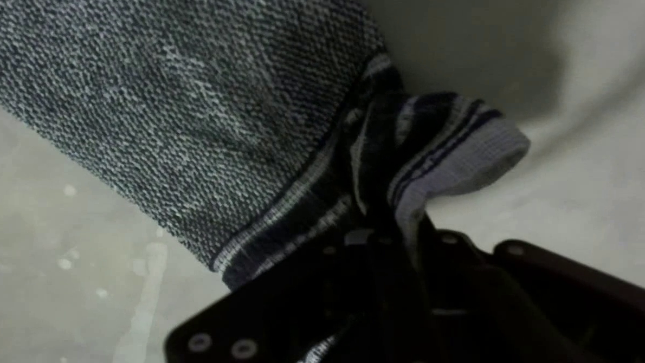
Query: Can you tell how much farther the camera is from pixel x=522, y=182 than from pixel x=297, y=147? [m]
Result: 0.038
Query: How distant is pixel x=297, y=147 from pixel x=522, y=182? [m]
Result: 0.125
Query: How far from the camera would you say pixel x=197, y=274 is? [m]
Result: 0.241
